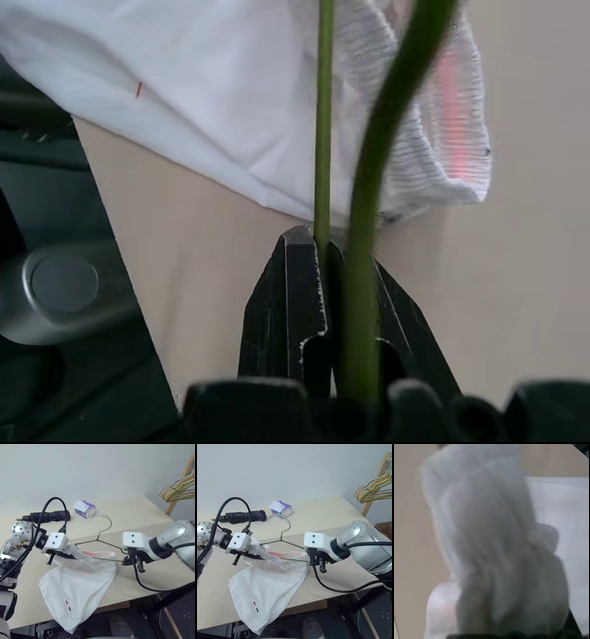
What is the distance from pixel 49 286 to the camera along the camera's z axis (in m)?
0.316

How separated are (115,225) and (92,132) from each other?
5.4 cm

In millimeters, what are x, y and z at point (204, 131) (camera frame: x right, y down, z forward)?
(-48, -48, 198)

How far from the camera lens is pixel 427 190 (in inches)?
5.84

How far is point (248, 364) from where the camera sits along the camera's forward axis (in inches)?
2.31

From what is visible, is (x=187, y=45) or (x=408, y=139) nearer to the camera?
(x=408, y=139)

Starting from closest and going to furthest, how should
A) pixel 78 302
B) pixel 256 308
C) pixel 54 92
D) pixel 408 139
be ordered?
pixel 256 308
pixel 408 139
pixel 54 92
pixel 78 302

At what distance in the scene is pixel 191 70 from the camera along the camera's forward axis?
202 millimetres

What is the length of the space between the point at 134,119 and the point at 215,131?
45mm

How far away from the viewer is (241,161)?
0.646 ft

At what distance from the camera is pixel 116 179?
0.205 m

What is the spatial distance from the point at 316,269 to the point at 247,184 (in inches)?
5.54

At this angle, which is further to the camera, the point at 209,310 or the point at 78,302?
the point at 78,302

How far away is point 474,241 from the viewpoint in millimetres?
218

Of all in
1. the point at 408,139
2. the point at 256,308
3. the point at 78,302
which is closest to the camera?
the point at 256,308

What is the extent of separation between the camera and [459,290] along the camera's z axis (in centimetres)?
21.9

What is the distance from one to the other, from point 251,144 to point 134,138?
0.064 m

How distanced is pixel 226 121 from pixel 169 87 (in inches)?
1.41

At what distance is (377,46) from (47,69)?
17.9 centimetres

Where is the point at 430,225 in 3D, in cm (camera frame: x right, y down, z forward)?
(8.1, 0.4, 21.6)

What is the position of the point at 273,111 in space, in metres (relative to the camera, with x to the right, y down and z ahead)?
(-0.011, -0.061, 0.205)

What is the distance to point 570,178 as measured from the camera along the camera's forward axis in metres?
0.219

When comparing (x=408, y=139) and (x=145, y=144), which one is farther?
(x=145, y=144)
